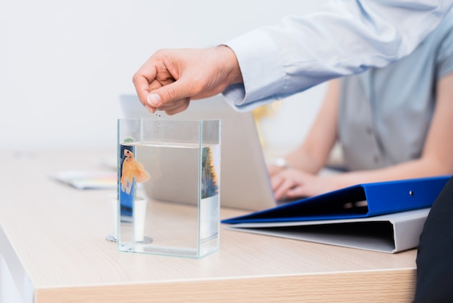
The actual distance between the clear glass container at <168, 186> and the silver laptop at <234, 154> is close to 29 centimeters.
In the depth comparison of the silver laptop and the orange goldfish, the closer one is the orange goldfish.
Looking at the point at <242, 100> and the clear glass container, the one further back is the point at <242, 100>.
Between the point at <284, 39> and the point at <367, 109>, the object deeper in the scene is the point at <367, 109>.
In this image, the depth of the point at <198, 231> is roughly 129 centimeters.
